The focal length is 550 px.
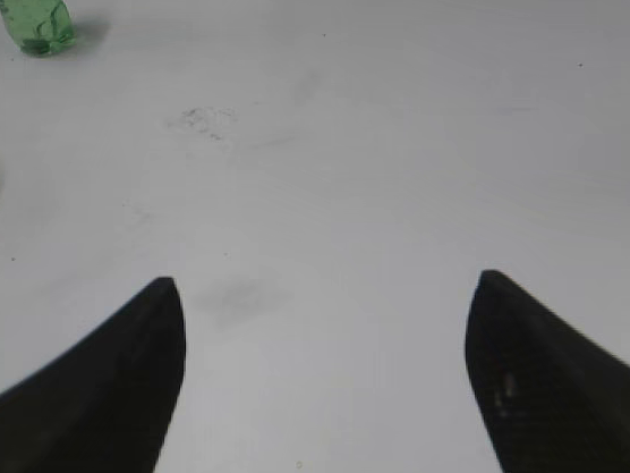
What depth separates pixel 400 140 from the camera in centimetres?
45.2

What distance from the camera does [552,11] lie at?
0.53 metres

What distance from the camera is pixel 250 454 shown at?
32.6 centimetres

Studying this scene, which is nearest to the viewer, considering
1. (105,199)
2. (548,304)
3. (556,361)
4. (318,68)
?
(556,361)

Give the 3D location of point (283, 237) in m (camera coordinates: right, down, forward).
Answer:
(-0.023, 0.001, 0.407)

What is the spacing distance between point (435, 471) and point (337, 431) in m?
0.06

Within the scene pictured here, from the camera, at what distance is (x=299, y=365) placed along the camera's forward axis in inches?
13.85

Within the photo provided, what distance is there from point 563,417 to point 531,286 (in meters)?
0.30

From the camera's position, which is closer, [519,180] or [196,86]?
[519,180]

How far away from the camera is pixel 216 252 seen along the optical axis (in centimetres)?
40.5

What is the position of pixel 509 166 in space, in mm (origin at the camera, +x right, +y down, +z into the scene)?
(151, -55, 426)

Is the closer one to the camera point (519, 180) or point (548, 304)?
point (548, 304)

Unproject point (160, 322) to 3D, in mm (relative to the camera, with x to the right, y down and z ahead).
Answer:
(-28, 16, 104)

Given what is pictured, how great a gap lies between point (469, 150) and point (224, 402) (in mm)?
262

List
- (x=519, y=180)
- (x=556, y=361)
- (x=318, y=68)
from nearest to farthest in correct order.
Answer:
(x=556, y=361) → (x=519, y=180) → (x=318, y=68)

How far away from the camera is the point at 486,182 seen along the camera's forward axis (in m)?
0.42

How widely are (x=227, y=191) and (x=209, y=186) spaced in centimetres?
1.6

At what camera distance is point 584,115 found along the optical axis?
0.45 metres

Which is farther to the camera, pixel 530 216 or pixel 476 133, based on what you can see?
pixel 476 133

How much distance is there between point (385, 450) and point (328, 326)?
83 millimetres

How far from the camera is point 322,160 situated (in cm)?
44.6

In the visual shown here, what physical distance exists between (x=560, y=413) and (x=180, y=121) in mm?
451

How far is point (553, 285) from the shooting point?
36.6 cm
